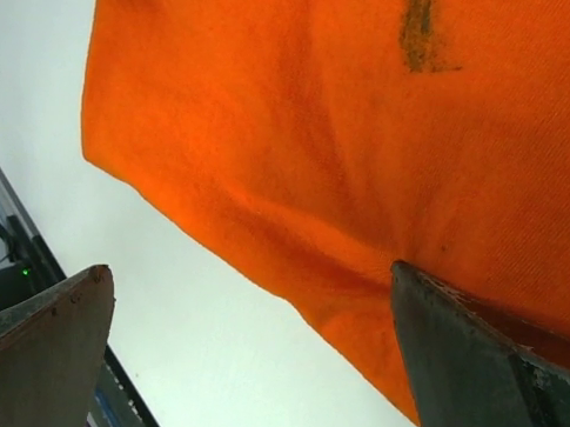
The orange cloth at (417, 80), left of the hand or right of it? My answer: right.
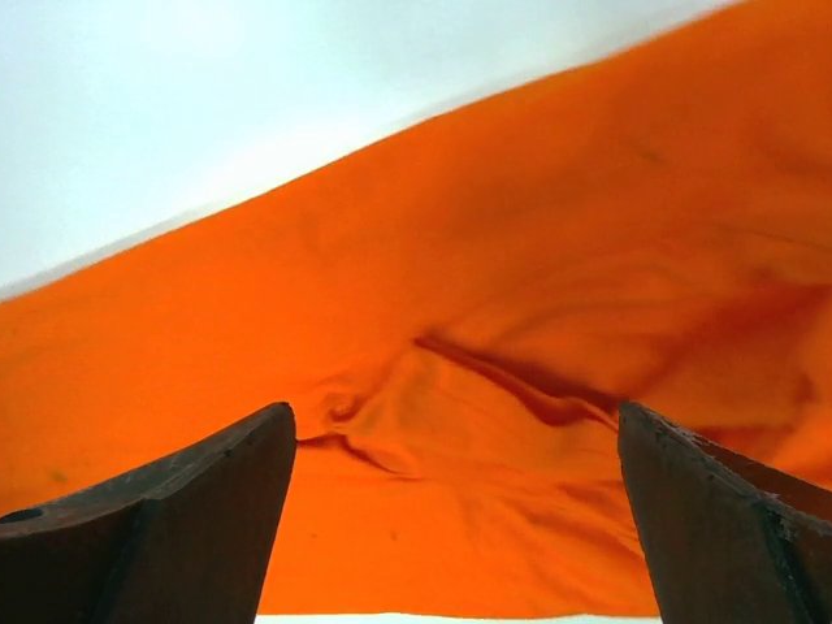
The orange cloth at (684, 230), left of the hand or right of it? My answer: right.
